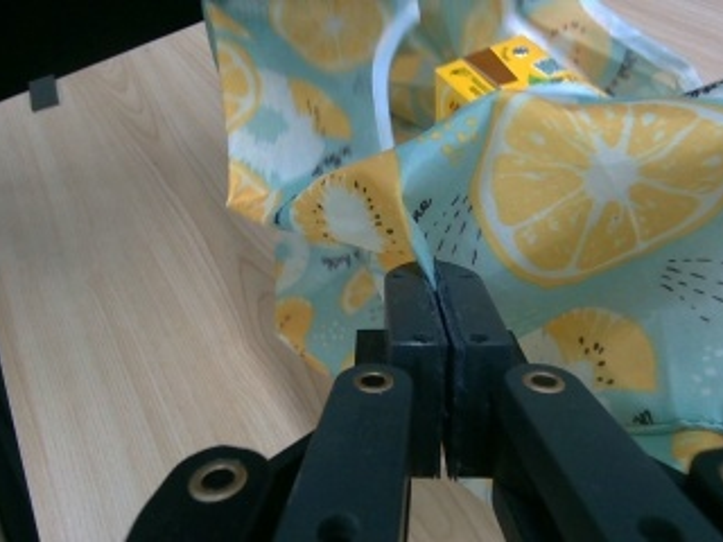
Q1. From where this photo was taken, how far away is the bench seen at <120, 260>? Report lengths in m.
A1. Around 0.291 meters.

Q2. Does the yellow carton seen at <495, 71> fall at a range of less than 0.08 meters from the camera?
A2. No.

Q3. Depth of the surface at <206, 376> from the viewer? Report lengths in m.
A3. Around 0.238 meters.

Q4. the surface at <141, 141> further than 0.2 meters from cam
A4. Yes.

